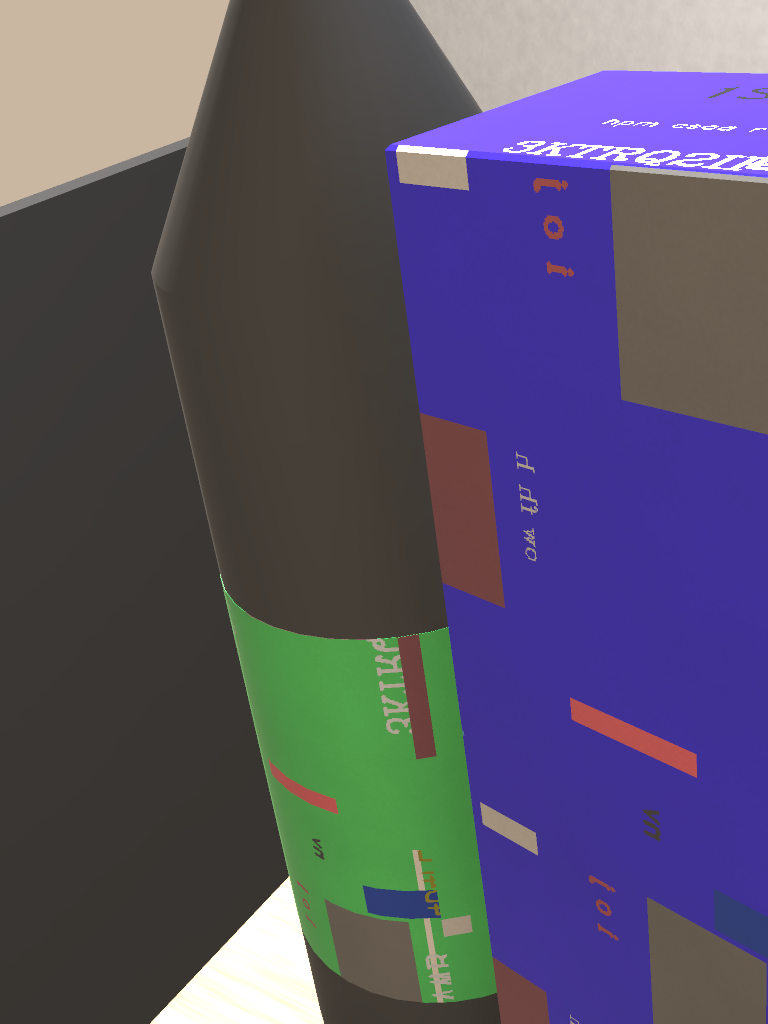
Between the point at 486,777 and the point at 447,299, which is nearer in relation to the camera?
the point at 447,299

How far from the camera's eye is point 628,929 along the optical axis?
239 mm

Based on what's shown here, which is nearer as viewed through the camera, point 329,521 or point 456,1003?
point 329,521

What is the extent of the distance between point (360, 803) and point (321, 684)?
3.5 cm

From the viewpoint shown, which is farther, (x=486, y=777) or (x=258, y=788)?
(x=258, y=788)

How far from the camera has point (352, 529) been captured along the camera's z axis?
0.263m

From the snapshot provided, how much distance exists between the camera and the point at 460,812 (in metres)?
0.300

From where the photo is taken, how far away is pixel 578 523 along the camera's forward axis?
0.663ft

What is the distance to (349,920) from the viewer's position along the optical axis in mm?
325

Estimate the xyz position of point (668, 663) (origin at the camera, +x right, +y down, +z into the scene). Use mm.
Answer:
(45, 24, 201)

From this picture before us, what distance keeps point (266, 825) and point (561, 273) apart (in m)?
0.831

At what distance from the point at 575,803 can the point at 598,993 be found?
0.050 meters

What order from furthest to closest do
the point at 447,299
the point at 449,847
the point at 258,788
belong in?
the point at 258,788 > the point at 449,847 > the point at 447,299

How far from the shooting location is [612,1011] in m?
0.255

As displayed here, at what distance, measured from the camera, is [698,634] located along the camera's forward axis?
0.193 meters

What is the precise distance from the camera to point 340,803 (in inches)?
11.95

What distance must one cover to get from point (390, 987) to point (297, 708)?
0.089m

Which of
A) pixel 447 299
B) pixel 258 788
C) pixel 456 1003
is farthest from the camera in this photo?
pixel 258 788

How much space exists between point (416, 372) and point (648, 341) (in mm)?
50

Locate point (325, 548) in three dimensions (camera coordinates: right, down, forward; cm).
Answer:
(-1.2, 0.8, 26.7)

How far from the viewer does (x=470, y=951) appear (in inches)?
12.63

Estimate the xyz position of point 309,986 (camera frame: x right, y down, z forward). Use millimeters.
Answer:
(-23, 147, 391)

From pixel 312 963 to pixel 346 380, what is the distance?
0.192 metres
